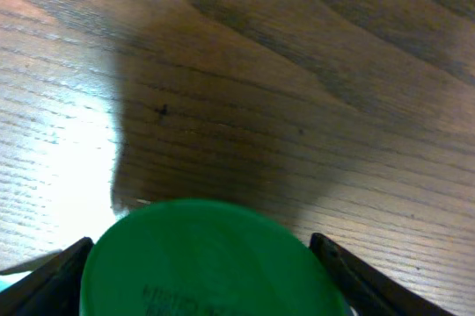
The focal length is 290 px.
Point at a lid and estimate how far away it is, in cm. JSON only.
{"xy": [194, 258], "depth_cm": 7.2}
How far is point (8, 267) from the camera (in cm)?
12.0
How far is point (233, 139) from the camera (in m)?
0.10
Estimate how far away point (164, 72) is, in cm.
8.8
